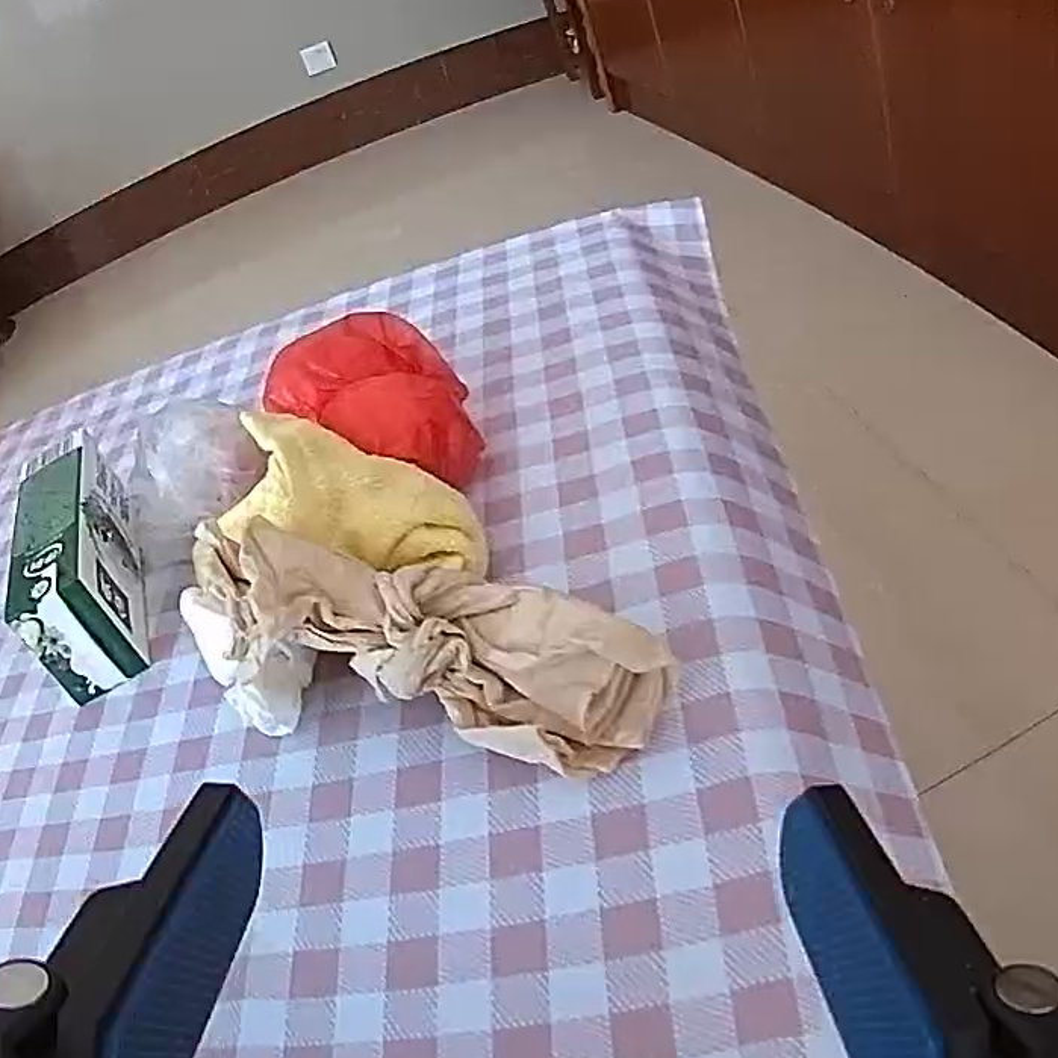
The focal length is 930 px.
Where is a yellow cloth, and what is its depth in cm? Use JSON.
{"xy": [326, 491], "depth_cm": 30.4}
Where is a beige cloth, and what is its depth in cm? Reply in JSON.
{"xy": [536, 675], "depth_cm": 25.2}
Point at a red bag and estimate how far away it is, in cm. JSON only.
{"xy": [368, 376], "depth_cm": 36.3}
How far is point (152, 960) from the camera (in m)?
0.082
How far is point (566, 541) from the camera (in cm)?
32.7
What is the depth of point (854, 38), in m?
1.060
